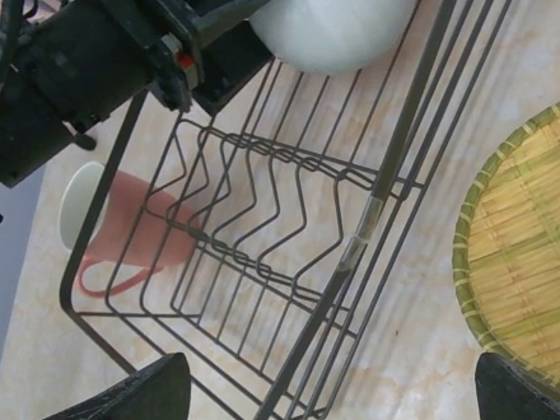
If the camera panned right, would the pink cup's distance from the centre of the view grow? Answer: yes
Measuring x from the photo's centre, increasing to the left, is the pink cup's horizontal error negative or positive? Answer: positive
